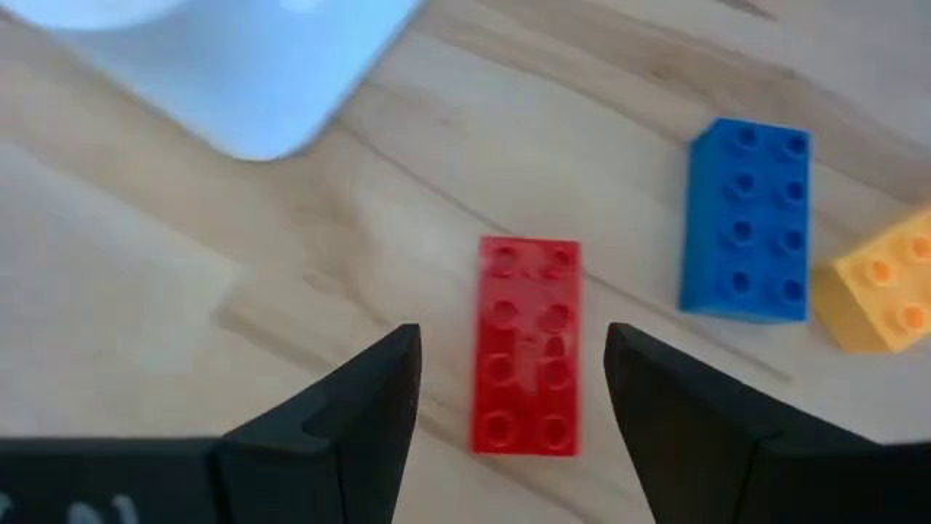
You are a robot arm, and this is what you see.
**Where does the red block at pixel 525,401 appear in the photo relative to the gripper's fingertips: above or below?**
In the photo, the red block at pixel 525,401 is below the gripper's fingertips.

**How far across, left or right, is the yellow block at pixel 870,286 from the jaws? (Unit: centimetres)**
Best guess: 11 centimetres right.

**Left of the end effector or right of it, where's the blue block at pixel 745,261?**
Right, that's it.

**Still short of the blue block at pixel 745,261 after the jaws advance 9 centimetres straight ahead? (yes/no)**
No

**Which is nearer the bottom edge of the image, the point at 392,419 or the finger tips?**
The point at 392,419 is nearer the bottom of the image than the finger tips.

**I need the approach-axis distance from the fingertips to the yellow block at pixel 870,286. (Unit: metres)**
0.04 metres.

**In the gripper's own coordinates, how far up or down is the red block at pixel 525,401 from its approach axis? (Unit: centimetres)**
Move the gripper 3 centimetres down.

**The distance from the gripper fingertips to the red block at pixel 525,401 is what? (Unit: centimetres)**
Distance is 3 centimetres.

